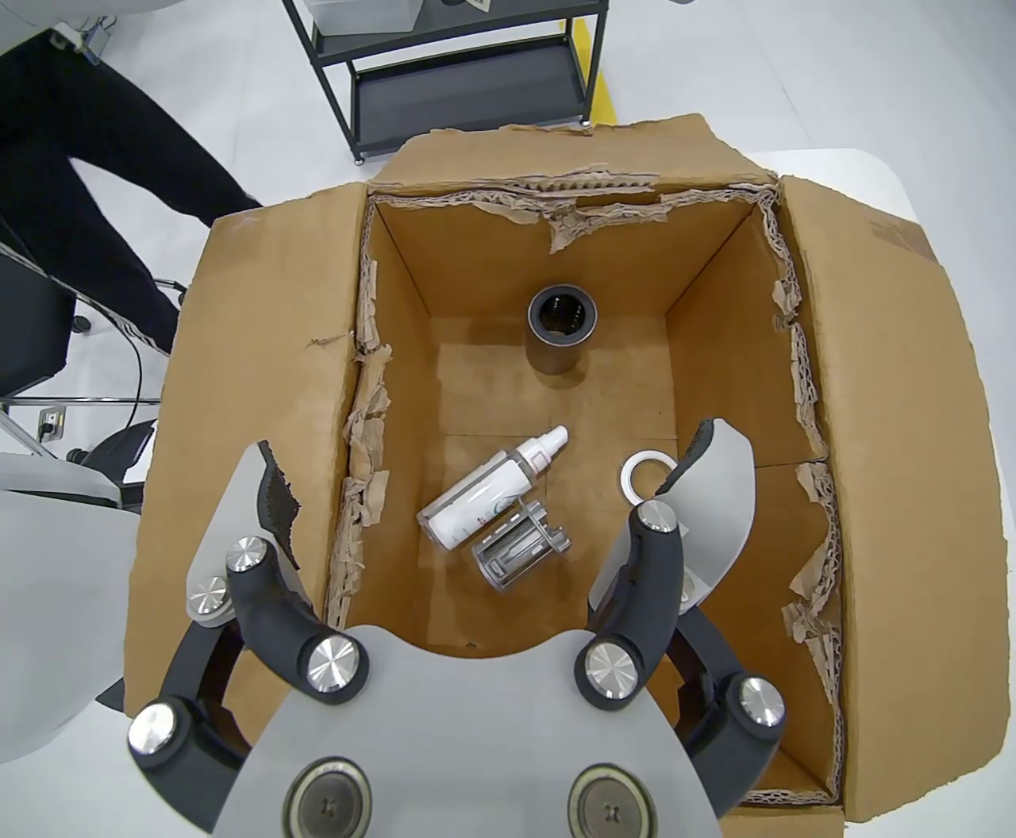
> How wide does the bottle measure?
3.8 cm or so.
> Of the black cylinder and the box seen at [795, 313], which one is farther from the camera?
The more distant is the black cylinder.
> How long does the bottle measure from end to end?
Roughly 13.6 cm.
